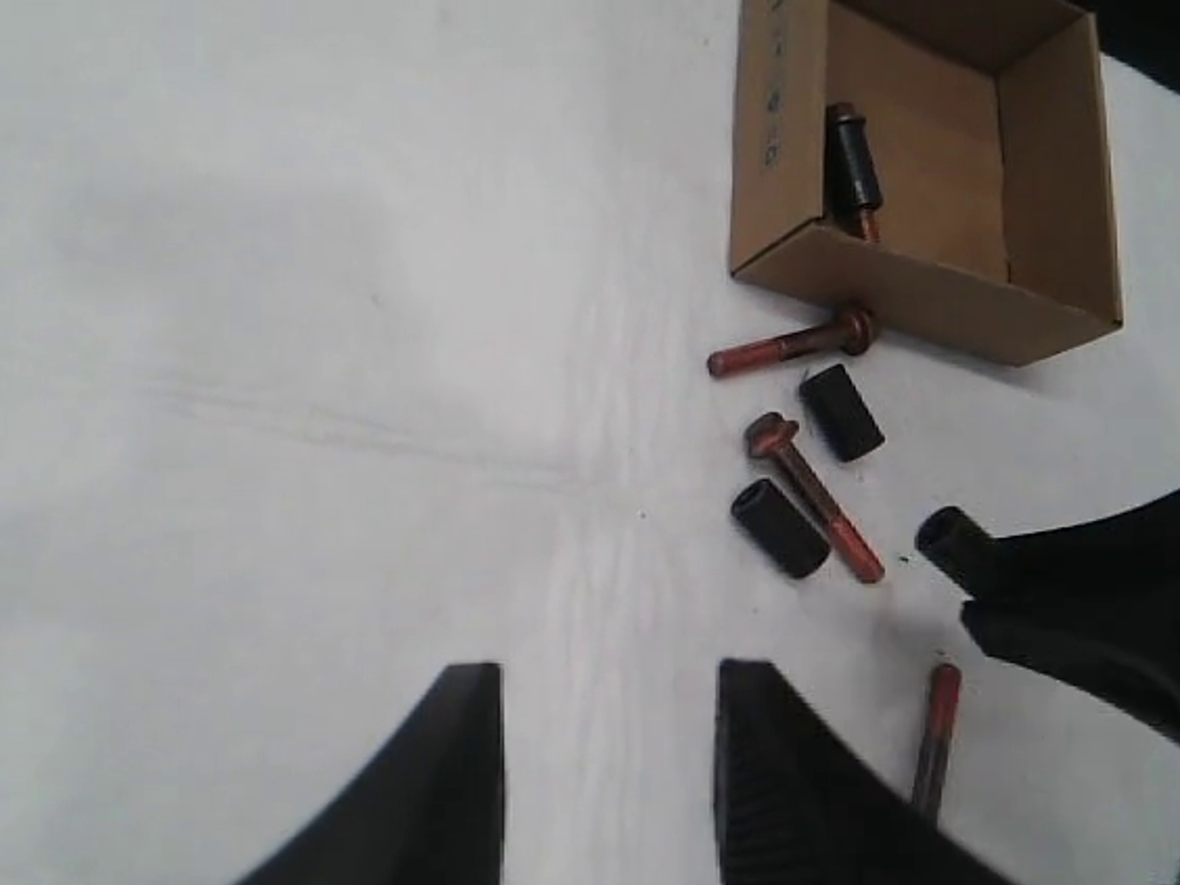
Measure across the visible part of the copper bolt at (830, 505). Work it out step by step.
Real size ≈ 7.0 cm
Edges: (757, 421), (880, 561)
Size in the image = √((880 − 757)² + (561 − 421)²) = 186 px
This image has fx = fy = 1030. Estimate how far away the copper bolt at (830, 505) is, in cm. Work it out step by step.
Depth = focal length × real size / size in the image = 1030 × 7.0 / 186 = 38.8 cm
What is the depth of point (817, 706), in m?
0.36
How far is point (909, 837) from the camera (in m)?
0.08
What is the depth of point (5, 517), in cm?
26.2
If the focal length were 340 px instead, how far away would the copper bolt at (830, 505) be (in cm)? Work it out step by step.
Depth = focal length × real size / size in the image = 340 × 7.0 / 186 = 12.8 cm
